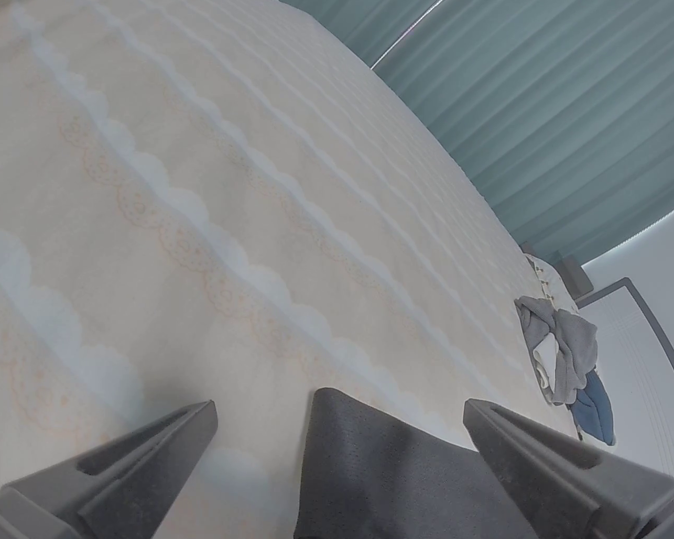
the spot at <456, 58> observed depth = 103.2 centimetres
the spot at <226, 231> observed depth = 12.9 centimetres
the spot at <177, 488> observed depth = 5.8 centimetres
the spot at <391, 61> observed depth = 112.4 centimetres
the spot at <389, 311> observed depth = 18.7 centimetres
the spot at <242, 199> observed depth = 14.6 centimetres
